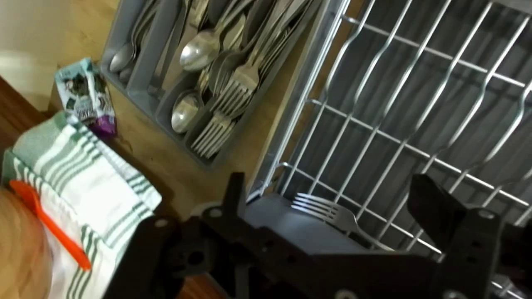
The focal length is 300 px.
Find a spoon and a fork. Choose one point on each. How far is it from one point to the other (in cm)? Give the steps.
Spoon: pixel (200, 52), depth ≈ 40.1 cm
Fork: pixel (320, 208), depth ≈ 36.8 cm
Offset in the image plane ≈ 25.0 cm
Depth offset = 40.1 − 36.8 = 3.3 cm
Total distance = √(offset in the image plane² + depth offset²) = √(25.0² + 3.3²) = 25.2 cm
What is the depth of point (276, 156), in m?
0.341
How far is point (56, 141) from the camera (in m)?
0.390
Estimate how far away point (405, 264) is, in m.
0.091
